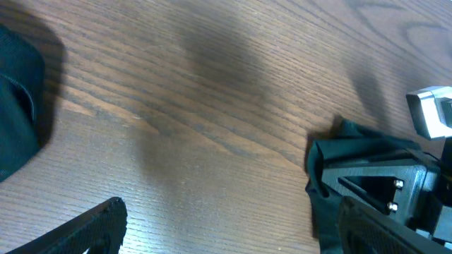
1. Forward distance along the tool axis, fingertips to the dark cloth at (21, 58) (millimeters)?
94 mm
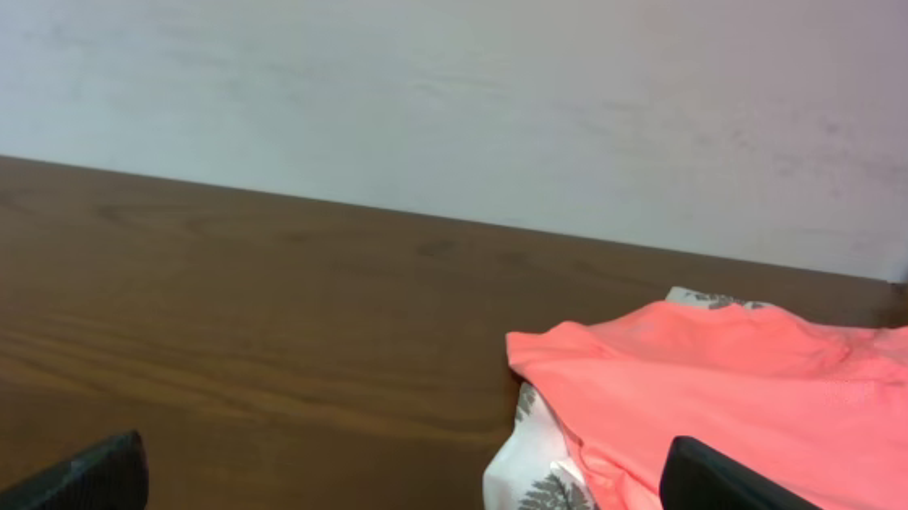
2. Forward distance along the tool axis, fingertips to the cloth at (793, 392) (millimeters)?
205 mm
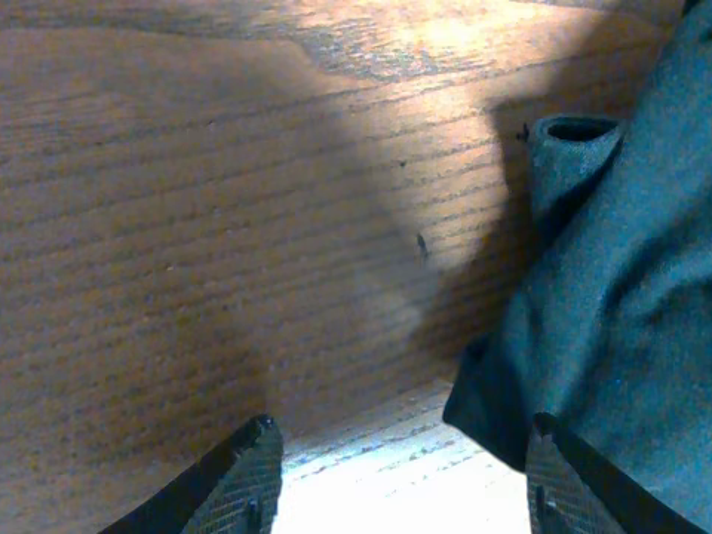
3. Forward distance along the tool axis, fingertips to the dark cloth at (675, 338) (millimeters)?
15 mm
